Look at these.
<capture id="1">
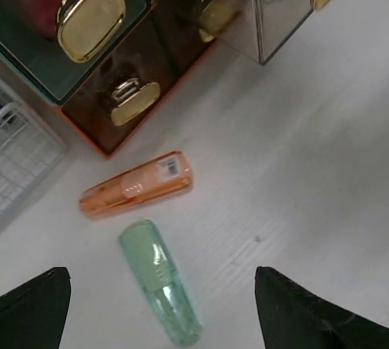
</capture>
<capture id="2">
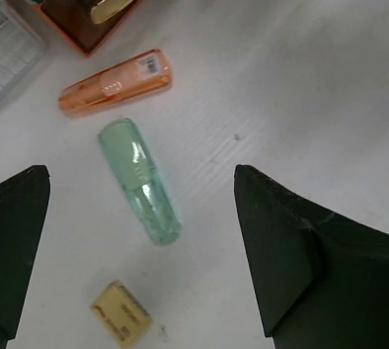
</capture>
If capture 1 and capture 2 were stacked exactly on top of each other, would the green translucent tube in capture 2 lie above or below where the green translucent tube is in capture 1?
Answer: Above
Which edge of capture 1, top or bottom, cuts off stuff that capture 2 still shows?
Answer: Bottom
